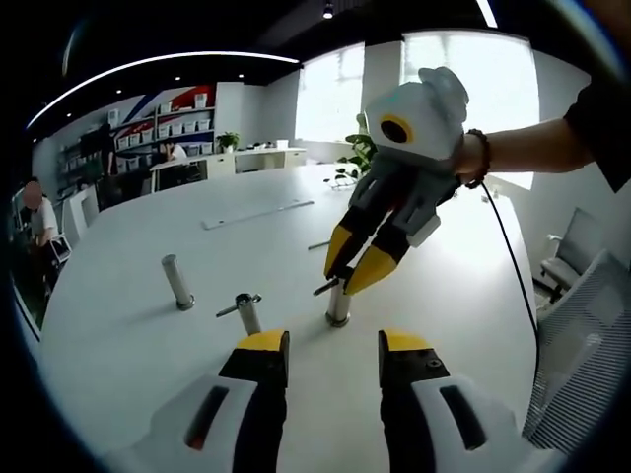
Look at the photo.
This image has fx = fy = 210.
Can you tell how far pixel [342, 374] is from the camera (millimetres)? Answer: ~154mm
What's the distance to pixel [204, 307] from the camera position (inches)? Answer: ~8.1in
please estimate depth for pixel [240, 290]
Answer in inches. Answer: ~9.5in
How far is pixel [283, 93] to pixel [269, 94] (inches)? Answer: ~29.0in
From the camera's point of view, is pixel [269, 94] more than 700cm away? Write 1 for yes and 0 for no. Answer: 0
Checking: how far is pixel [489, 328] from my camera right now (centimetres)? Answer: ~19.0cm
